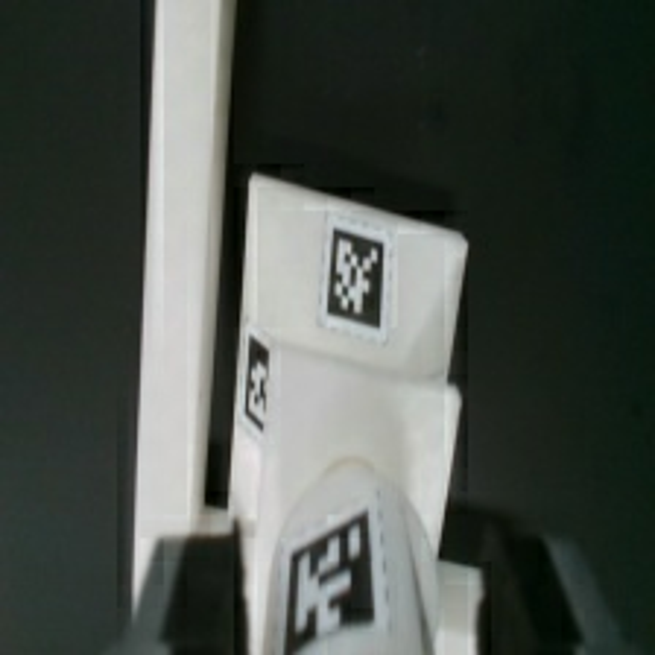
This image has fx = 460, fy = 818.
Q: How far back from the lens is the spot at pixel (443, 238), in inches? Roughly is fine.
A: 7 in.
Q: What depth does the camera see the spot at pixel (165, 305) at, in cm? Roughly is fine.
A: Looks like 16 cm.
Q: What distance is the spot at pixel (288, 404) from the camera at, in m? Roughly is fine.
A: It's 0.13 m away.
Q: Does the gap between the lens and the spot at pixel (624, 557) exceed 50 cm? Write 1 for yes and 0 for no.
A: 0
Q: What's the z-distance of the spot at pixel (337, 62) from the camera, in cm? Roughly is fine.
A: It's 18 cm away.
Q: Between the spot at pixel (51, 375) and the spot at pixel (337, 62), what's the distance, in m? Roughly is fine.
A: Straight line: 0.14 m.
